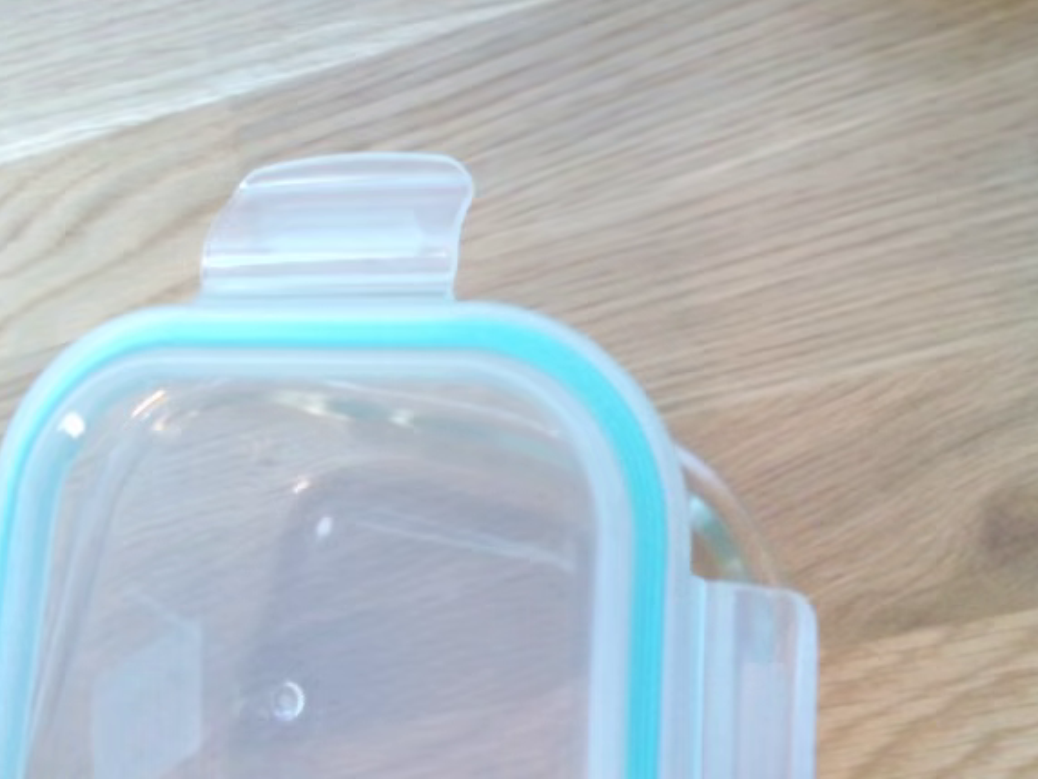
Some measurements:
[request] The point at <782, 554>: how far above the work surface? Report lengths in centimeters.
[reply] 0 cm
